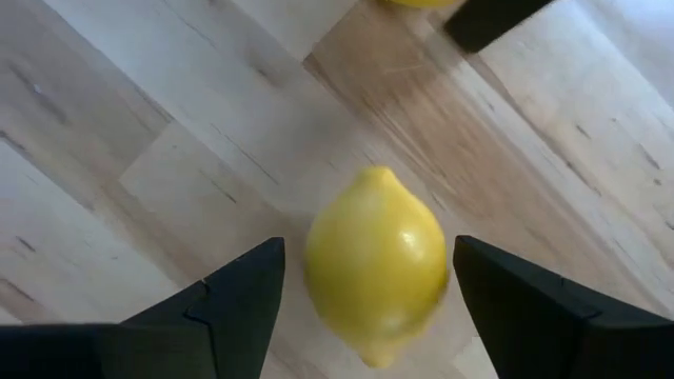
Can I get the width of the yellow lemon @ (375, 256)?
[A] 5 centimeters
[B] 2 centimeters
[C] 3 centimeters
[D] 7 centimeters
[A]
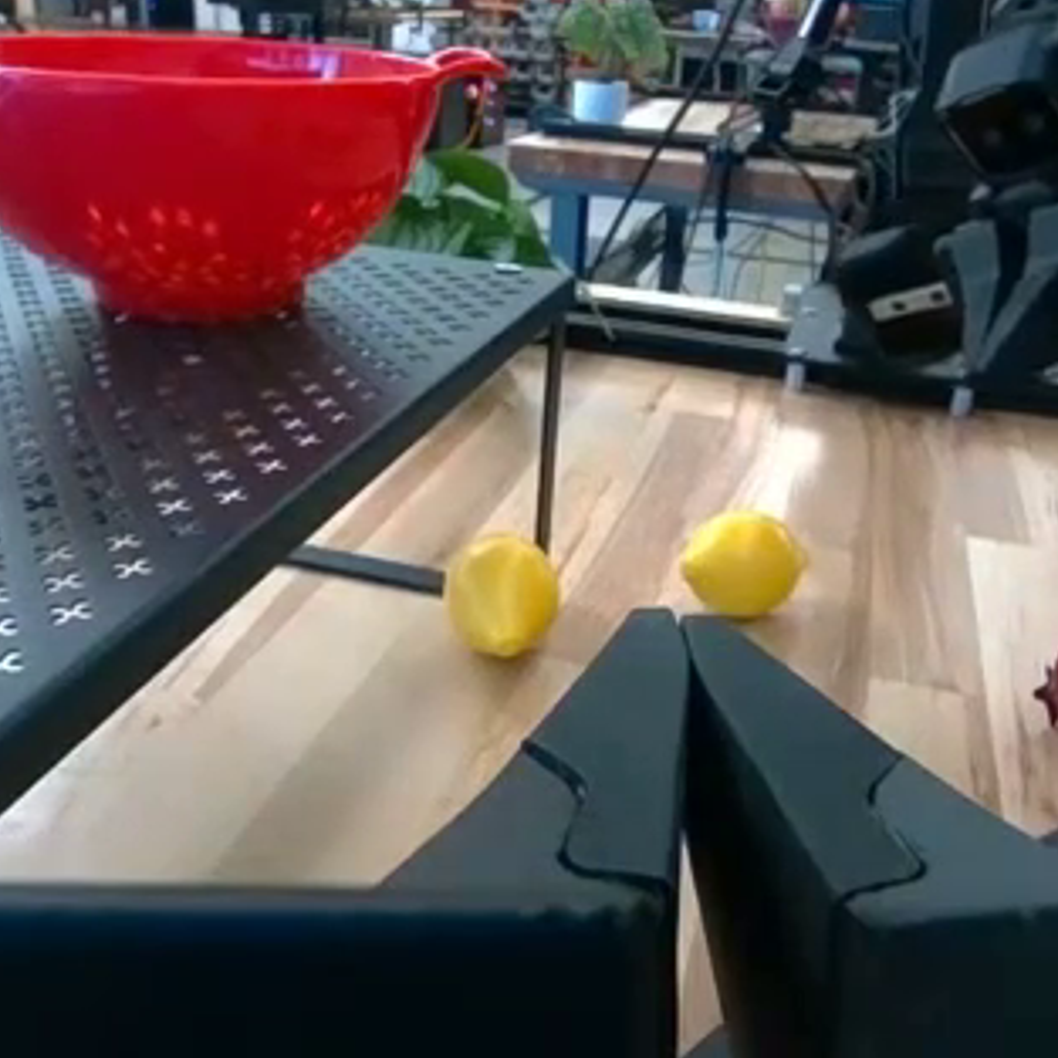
Can I get the width of the lemon @ (741, 566)?
[A] 8 centimeters
[B] 25 centimeters
[C] 14 centimeters
[D] 5 centimeters
[D]
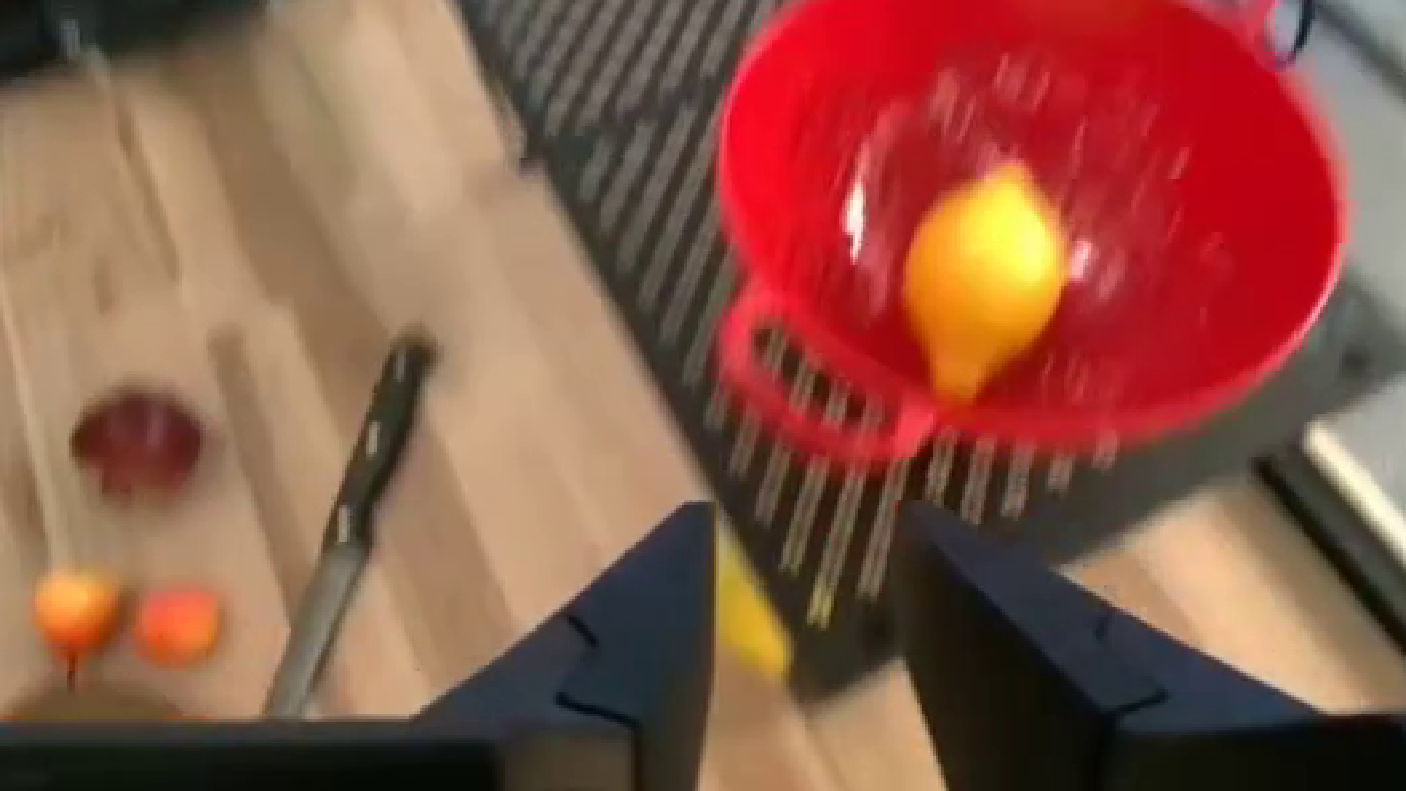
Can I get the width of the yellow fruit @ (982, 265)?
[A] 8 centimeters
[B] 1 centimeter
[C] 4 centimeters
[D] 3 centimeters
[C]
